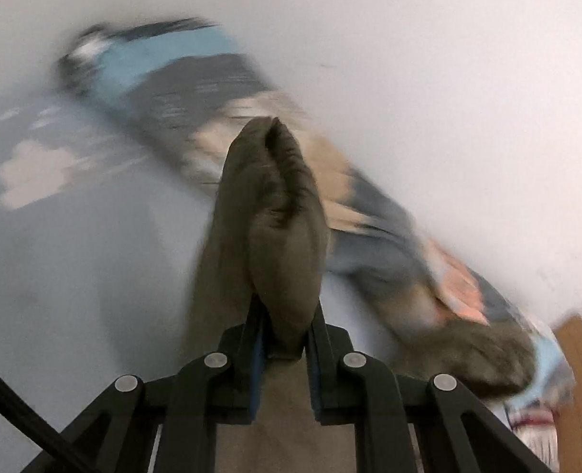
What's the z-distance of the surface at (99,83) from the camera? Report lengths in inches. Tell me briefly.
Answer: The surface at (99,83) sits 14.7 inches from the camera.
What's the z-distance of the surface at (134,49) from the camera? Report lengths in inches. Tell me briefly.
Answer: The surface at (134,49) sits 15.3 inches from the camera.
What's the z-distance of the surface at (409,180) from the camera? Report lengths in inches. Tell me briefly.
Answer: The surface at (409,180) sits 34.7 inches from the camera.
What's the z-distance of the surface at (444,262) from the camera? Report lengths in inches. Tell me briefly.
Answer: The surface at (444,262) sits 26.5 inches from the camera.
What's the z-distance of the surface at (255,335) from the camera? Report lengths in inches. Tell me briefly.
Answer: The surface at (255,335) sits 3.5 inches from the camera.
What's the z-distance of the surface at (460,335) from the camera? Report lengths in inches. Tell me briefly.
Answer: The surface at (460,335) sits 14.1 inches from the camera.
